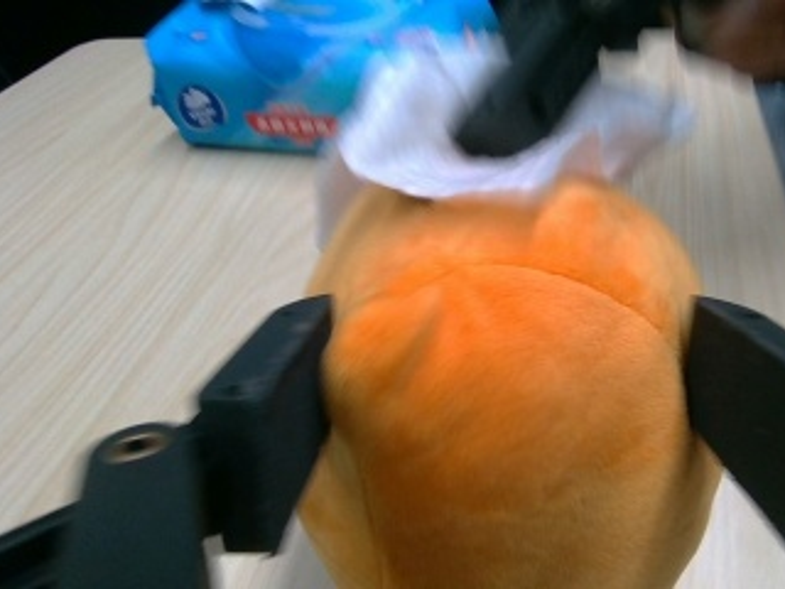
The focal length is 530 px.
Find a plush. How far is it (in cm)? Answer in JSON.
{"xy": [516, 472], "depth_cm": 7.5}
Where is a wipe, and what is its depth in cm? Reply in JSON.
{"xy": [393, 150], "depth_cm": 11.8}
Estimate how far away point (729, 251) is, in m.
0.251
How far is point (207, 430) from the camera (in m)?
0.065
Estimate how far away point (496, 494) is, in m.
0.075
